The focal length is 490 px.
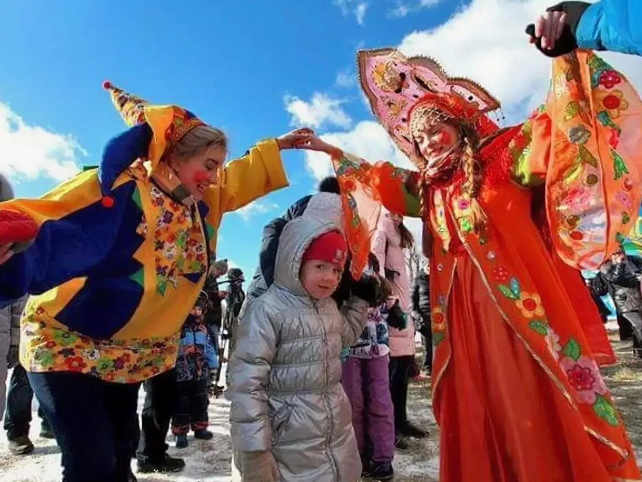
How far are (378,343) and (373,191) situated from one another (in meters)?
1.28

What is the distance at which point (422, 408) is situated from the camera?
512cm

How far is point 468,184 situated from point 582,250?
0.52m

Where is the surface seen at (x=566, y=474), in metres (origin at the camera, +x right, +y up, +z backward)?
(0.88, -0.84, -1.75)

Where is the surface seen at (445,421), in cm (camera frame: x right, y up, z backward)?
(51, -73, -198)

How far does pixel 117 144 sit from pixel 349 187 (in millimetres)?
1034

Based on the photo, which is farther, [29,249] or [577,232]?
[577,232]

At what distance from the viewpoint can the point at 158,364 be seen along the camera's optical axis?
74.8 inches

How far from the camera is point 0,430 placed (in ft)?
14.4

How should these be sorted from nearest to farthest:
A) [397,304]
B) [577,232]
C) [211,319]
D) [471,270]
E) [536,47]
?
[536,47] → [577,232] → [471,270] → [397,304] → [211,319]

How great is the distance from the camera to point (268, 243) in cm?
234

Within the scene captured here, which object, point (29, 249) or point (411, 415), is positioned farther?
point (411, 415)

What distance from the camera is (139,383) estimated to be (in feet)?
6.36

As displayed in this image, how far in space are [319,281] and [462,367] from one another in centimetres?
68

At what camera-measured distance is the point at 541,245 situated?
76.3 inches

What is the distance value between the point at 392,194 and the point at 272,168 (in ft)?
1.88

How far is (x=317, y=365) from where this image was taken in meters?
2.01

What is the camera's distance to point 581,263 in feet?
5.37

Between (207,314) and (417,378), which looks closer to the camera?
(207,314)

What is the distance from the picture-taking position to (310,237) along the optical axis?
2.11m

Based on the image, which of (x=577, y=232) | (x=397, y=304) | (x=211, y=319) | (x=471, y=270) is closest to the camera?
(x=577, y=232)

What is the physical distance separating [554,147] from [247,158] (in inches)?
51.2

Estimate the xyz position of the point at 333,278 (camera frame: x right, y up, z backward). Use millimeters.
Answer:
(56, -166, -2137)
